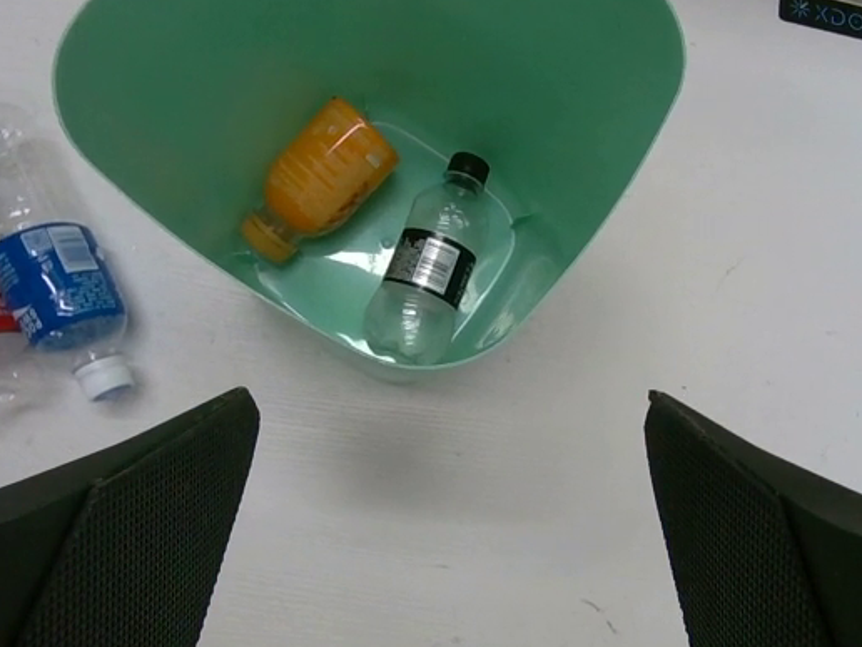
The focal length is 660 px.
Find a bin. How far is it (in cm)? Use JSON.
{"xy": [512, 42], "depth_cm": 37.0}
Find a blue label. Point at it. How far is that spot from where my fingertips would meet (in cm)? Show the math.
Where the fingertips would meet: pixel (448, 405), depth ≈ 14.9 cm
Blue label: pixel (54, 281), depth ≈ 41.0 cm
Ahead = object depth - fingertip depth = 41.0 - 14.9 = 26.1 cm
Right of the fingertips ≈ -26.1 cm
Down from the fingertips ≈ -4.9 cm
Distance = √(ahead² + right² + down²) = √(26.1² + (-26.1)² + (-4.9)²) = 37.2 cm
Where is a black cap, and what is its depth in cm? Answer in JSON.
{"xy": [470, 164], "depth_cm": 47.9}
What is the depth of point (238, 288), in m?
0.484
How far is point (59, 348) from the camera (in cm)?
42.4
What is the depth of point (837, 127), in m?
0.578
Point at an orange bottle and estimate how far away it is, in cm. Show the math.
Position in the image: (339, 159)
Opposite edges: (255, 250), (371, 125)
Apparent size = √((371 - 255)² + (250 - 125)²) = 171 px
Real size ≈ 11.8 cm
Distance from the camera = focal length · real size / apparent size = 660 · 11.8 / 171 = 45.5 cm
